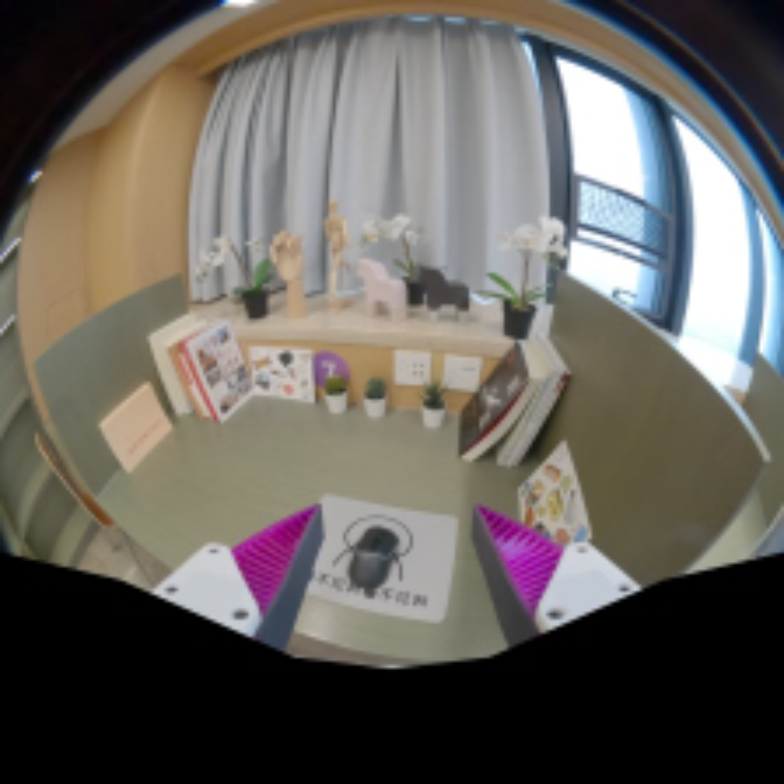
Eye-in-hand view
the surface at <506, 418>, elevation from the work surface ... 0.124 m
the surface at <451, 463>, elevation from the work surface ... 0.000 m
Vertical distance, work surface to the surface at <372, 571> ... 0.035 m
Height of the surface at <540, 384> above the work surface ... 0.205 m
